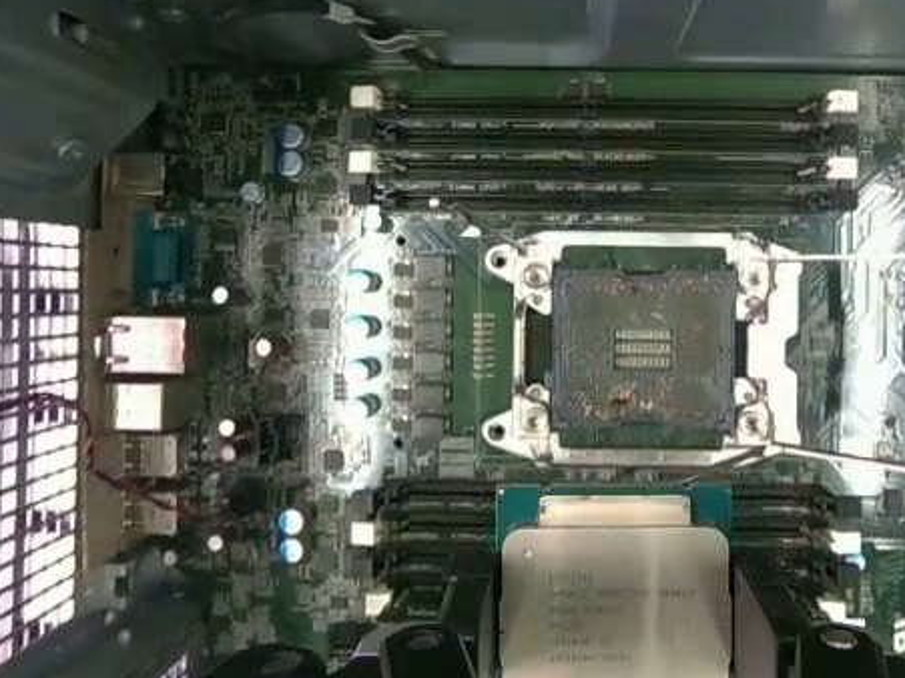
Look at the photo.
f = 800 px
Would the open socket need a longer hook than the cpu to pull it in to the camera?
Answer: Yes
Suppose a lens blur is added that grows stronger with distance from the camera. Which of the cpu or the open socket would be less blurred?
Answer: The cpu
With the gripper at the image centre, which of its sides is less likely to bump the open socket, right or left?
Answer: Left
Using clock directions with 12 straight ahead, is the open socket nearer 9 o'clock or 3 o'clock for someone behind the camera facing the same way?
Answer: 3 o'clock
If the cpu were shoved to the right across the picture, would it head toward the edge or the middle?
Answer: The edge
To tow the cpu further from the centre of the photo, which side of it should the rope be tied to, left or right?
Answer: Right
